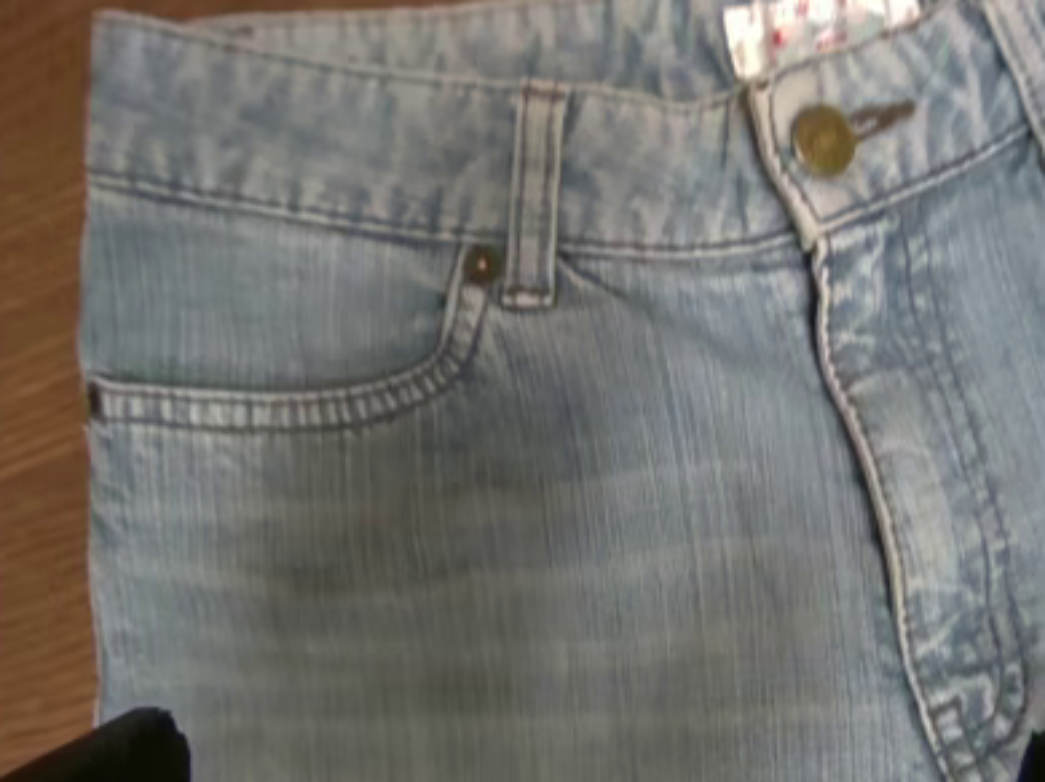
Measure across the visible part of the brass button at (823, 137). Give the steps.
Actual size ≈ 1.8 cm
Edge pixels: (823, 105), (823, 175)
Apparent size = 175 - 105 = 70 px
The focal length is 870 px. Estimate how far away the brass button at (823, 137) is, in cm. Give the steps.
Distance = focal length * actual size / apparent size = 870 * 1.8 / 70 = 22.4 cm
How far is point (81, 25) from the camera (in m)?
0.233
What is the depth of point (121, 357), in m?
0.240
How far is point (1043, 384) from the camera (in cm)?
23.7
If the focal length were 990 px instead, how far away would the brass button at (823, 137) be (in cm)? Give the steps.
Distance = focal length * actual size / apparent size = 990 * 1.8 / 70 = 25.5 cm
